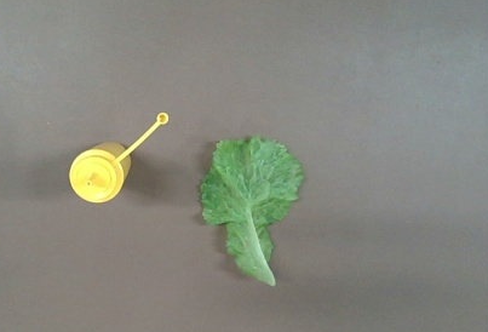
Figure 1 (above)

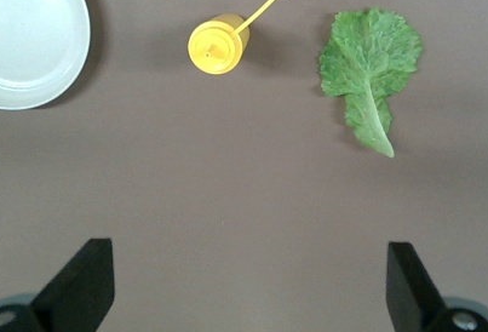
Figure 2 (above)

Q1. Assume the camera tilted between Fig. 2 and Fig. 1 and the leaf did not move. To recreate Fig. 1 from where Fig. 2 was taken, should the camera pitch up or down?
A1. Up.

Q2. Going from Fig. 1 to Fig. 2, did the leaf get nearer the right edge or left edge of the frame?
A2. Right edge.

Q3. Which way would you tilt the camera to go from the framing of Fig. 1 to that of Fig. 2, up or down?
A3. Down.

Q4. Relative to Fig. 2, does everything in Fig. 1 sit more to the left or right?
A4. Left.

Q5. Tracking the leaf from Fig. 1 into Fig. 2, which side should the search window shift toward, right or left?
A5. Right.

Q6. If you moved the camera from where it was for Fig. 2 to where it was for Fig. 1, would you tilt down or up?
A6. Up.

